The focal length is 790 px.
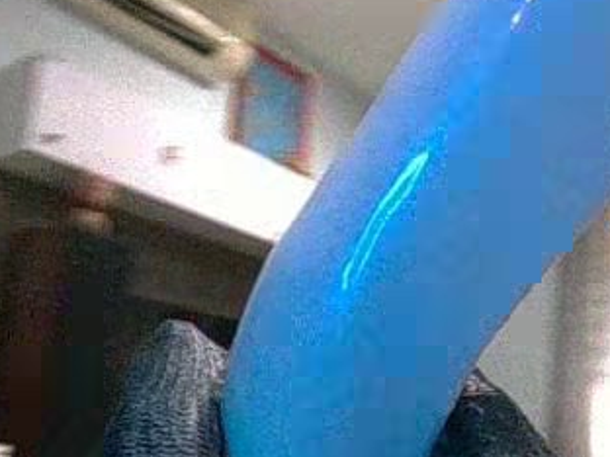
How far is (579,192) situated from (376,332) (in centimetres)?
2.4

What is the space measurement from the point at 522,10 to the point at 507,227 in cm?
1.9

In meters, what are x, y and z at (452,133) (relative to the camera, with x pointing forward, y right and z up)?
(0.072, 0.013, 0.008)

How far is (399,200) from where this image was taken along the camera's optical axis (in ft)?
0.23

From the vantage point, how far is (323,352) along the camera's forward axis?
0.07 metres

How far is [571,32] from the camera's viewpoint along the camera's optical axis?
0.07 m

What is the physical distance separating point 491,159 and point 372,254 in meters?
0.01

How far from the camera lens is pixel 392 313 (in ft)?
0.23

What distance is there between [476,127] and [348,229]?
0.01 meters

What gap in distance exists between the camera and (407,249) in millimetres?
71

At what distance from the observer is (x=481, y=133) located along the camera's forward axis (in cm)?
7.2

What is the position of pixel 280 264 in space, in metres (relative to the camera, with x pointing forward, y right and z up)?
(0.078, -0.003, -0.004)

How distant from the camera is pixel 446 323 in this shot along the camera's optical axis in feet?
0.23

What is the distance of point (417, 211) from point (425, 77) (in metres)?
0.01

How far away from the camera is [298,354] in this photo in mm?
70

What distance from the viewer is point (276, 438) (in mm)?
69

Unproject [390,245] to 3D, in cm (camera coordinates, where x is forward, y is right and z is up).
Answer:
(7.1, 0.7, -0.2)
